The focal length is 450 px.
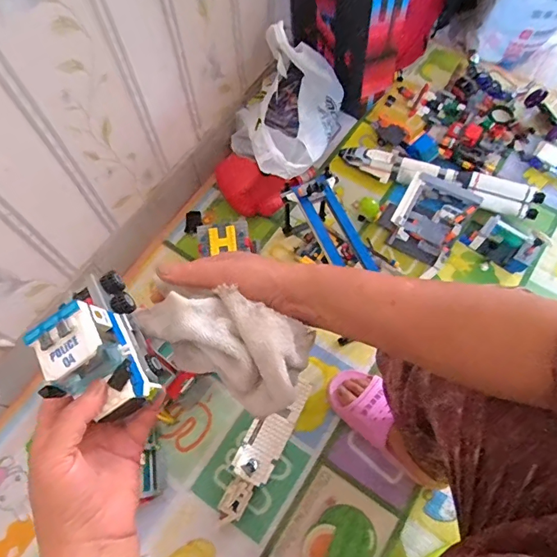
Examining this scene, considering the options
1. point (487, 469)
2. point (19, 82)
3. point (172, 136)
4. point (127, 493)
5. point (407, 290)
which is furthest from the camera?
point (172, 136)

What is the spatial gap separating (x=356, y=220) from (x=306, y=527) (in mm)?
598

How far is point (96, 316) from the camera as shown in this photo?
1.089 feet

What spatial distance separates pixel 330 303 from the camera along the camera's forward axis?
384 mm

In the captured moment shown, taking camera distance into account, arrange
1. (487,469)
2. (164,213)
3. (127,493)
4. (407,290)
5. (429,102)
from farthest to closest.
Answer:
(429,102) → (164,213) → (487,469) → (407,290) → (127,493)

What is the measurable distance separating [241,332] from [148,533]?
0.562 meters

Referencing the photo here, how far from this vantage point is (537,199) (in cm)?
91.8

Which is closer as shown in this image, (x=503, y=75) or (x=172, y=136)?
(x=172, y=136)

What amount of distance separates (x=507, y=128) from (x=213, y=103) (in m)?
0.693

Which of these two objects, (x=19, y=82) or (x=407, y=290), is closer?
(x=407, y=290)

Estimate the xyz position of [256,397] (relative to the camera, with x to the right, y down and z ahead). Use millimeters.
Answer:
(-18, 100, 376)

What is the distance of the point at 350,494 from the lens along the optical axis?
0.766 m

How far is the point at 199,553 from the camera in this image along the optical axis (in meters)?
0.741

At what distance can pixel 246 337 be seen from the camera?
36.3 cm

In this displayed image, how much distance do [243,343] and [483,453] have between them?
243 mm

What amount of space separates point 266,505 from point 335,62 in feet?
2.966

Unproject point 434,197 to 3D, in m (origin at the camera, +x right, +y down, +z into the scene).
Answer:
(0.345, -0.179, 0.985)

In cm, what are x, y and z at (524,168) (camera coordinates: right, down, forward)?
(56.3, -25.1, 102.2)

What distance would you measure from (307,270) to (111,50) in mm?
472

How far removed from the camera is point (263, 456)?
0.728 metres

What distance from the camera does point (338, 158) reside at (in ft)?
3.382

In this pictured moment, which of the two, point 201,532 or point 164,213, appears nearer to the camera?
point 201,532

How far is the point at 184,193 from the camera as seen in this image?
971 millimetres
